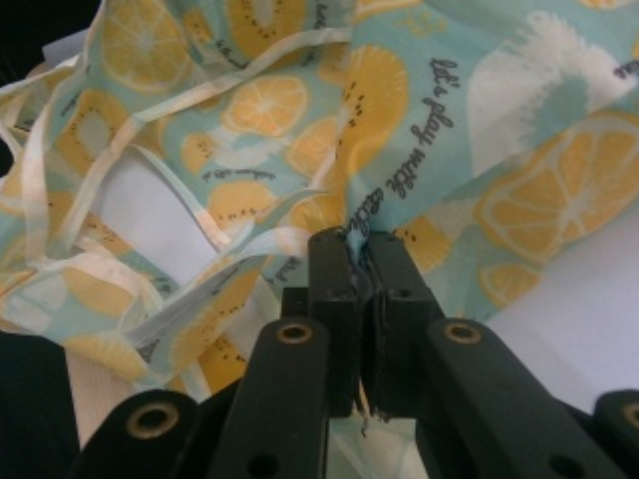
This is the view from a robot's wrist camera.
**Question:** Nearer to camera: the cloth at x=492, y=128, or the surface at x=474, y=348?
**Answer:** The surface at x=474, y=348

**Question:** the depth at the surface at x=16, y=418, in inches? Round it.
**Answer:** 11 in

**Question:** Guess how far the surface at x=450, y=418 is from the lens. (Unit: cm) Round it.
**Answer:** 6 cm

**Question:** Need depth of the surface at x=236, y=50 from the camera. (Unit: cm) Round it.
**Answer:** 22 cm

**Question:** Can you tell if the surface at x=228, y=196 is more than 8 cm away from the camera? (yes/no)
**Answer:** Yes

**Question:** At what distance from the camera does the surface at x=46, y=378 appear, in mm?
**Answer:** 289 mm

